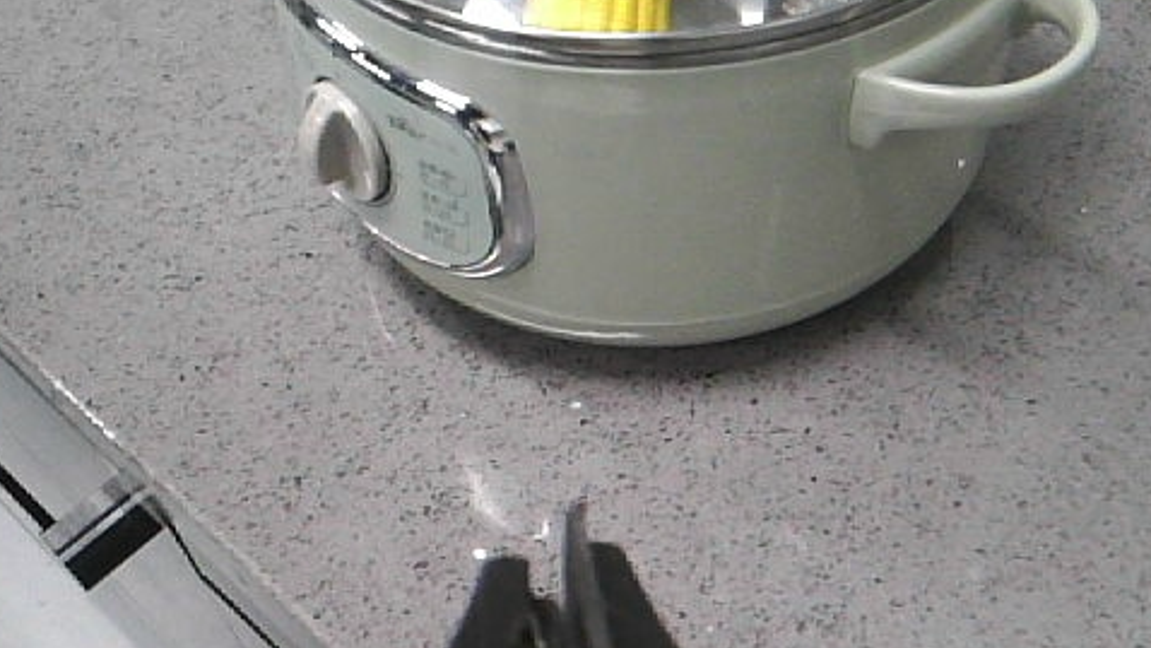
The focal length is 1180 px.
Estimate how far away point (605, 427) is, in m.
0.395
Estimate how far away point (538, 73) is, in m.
0.312
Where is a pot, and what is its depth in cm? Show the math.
Pixel: (687, 133)
Endpoints: (297, 59), (1092, 59)
Apparent span = 1092 - 297 = 795 px
Physical span ≈ 22.7 cm
Depth = focal length · physical span / apparent span = 1180 · 22.7 / 795 = 33.7 cm
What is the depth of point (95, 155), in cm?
50.5
